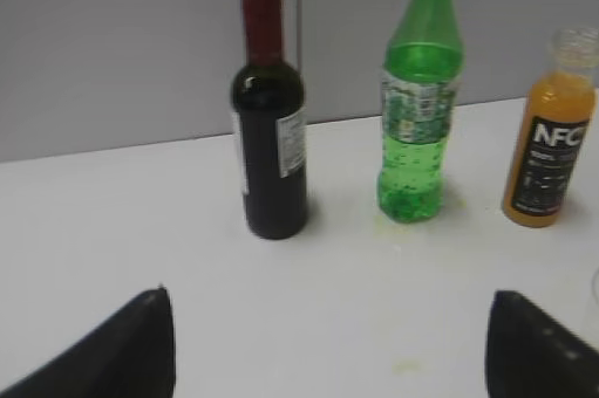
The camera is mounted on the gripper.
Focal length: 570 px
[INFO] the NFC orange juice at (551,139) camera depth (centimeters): 47.6
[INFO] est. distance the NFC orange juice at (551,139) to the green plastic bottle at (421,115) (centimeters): 11.0
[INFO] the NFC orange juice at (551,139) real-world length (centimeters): 18.7
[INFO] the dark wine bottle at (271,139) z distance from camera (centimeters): 45.7
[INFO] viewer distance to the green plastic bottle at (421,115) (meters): 0.470
